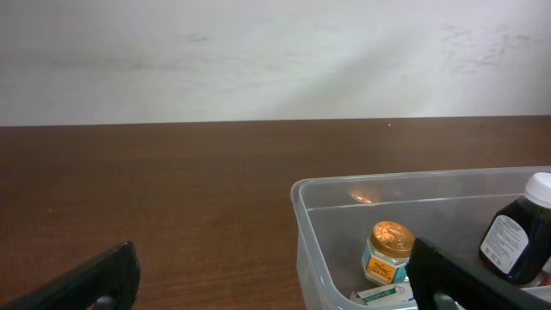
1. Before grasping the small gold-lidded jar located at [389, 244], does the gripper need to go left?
nope
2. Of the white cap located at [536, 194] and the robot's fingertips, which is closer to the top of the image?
the white cap located at [536, 194]
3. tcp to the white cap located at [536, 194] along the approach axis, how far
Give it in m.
around 0.138 m
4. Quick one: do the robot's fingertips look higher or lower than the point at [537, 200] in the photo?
lower
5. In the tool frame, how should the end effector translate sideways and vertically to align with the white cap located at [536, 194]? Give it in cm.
right by 23.4 cm, then down by 6.8 cm
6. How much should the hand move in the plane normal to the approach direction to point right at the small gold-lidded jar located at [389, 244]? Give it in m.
right by 0.104 m, then down by 0.112 m
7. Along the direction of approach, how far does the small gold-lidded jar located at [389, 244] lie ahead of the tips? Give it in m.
around 0.122 m
